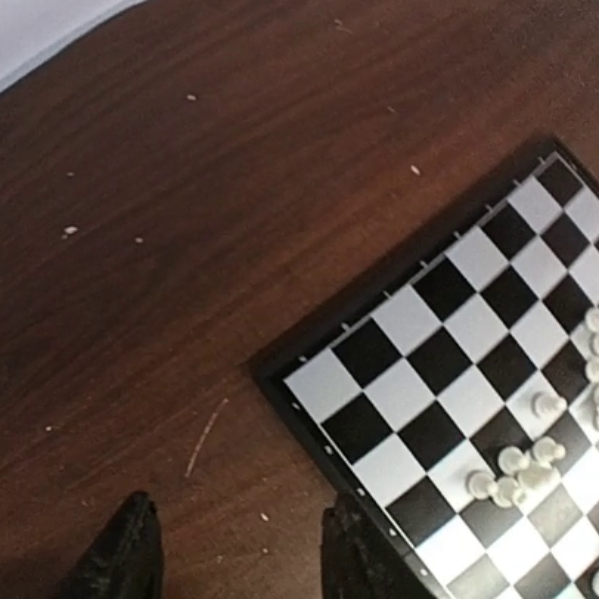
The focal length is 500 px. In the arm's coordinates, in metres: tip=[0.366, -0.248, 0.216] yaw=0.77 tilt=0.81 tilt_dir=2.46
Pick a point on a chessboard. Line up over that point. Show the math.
Chessboard: at (404, 388)
Where the gripper would land: (283, 470)
Error right in the image ≈ 0.073 m
Error up in the image ≈ 0.046 m
Image right, in the arm's axes = (cos(yaw), sin(yaw)) = (cos(0.77), sin(0.77)) = (0.718, 0.696)
Image up, in the arm's axes = (-sin(yaw), cos(yaw)) = (-0.696, 0.718)
Move = error right * image right + error up * image up = 0.073 * (0.718, 0.696) + 0.046 * (-0.696, 0.718) = (0.020, 0.084) m
Target = tip + move = (0.366, -0.248) + (0.020, 0.084) = (0.386, -0.164) m
Length of the move = sqrt(0.020^2 + 0.084^2) = 0.086 m
Lined up to begin with (within 0.02 m)? 0.086 >= 0.02, so no
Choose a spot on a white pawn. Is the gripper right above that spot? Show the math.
White pawn: at (483, 487)
Where the gripper would land: (283, 470)
Error right in the image ≈ 0.118 m
Error up in the image ≈ -0.017 m
Image right, in the arm's axes = (cos(yaw), sin(yaw)) = (cos(0.77), sin(0.77)) = (0.718, 0.696)
Image up, in the arm's axes = (-sin(yaw), cos(yaw)) = (-0.696, 0.718)
Move = error right * image right + error up * image up = 0.118 * (0.718, 0.696) + (-0.017) * (-0.696, 0.718) = (0.097, 0.070) m
Target = tip + move = (0.366, -0.248) + (0.097, 0.070) = (0.463, -0.178) m
Length of the move = sqrt(0.097^2 + 0.070^2) = 0.120 m
Lined up (within 0.02 m)? 0.120 >= 0.02, so no
